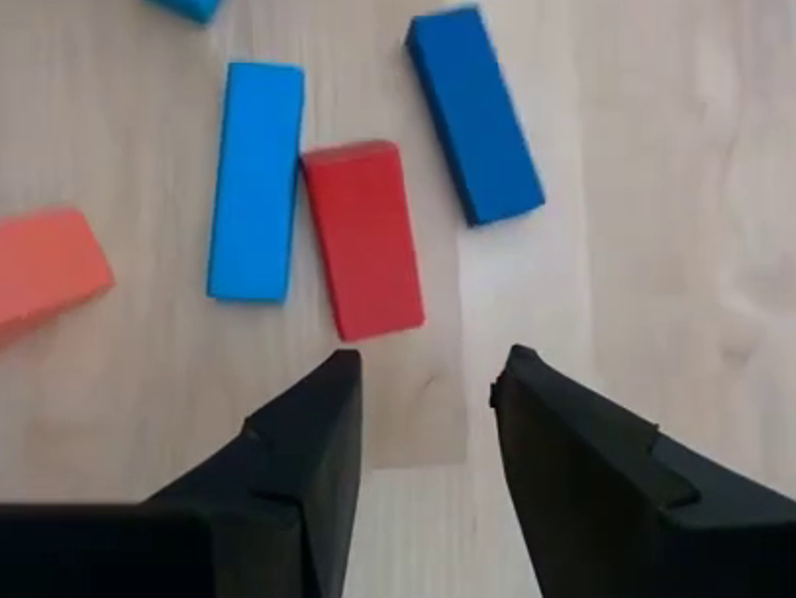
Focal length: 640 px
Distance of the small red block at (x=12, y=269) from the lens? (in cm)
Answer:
18.2
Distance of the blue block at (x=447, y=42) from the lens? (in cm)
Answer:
21.0
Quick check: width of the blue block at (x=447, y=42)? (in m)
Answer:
0.026
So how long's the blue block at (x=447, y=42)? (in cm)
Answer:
7.1
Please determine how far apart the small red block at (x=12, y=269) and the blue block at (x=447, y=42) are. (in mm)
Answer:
152
